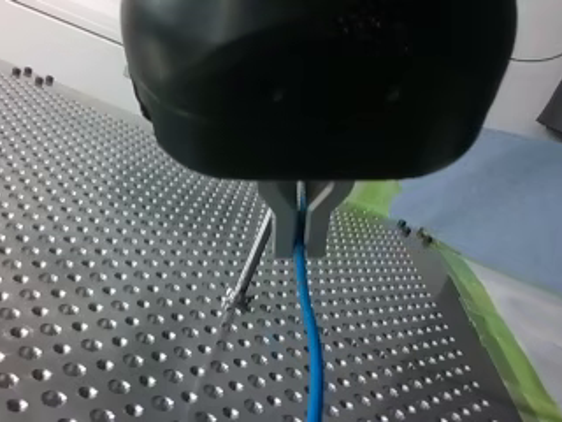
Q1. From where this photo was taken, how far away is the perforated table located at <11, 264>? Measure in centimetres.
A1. 27.9 centimetres

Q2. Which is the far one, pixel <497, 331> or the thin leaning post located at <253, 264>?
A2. Pixel <497, 331>

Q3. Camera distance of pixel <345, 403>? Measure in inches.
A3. 11.1 inches

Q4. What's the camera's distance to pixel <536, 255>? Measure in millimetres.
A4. 894 millimetres

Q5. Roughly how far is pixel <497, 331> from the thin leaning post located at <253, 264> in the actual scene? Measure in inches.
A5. 10.5 inches

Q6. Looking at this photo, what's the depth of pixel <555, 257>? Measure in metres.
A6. 0.895 metres

